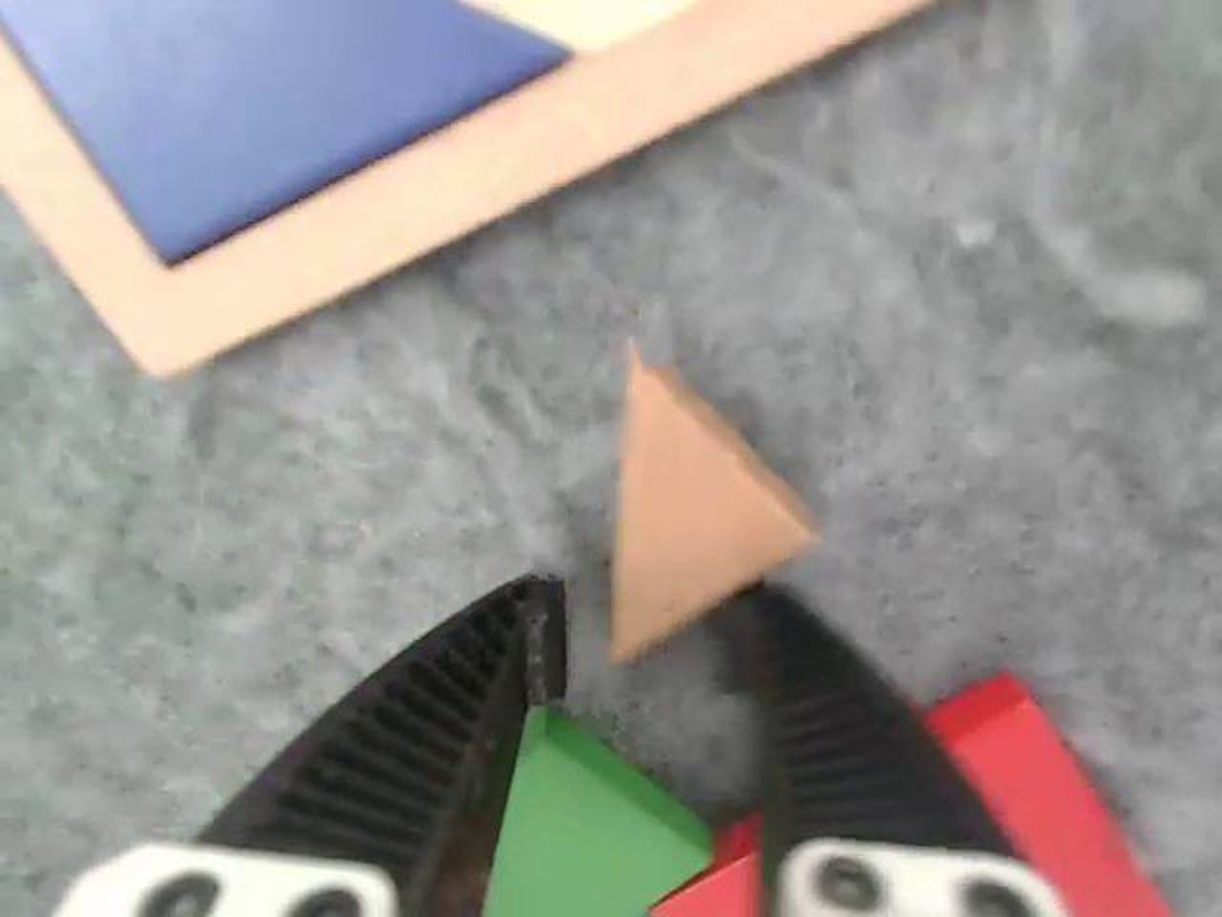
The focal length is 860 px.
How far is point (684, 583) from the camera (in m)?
0.12
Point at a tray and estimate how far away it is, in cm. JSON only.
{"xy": [478, 191], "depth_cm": 9.6}
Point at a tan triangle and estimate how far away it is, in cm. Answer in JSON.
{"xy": [694, 499], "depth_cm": 11.5}
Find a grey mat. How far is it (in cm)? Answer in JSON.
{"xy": [993, 287], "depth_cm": 11.2}
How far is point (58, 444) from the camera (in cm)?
11.2
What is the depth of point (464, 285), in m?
0.11
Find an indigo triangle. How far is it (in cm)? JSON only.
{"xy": [266, 88], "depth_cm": 9.0}
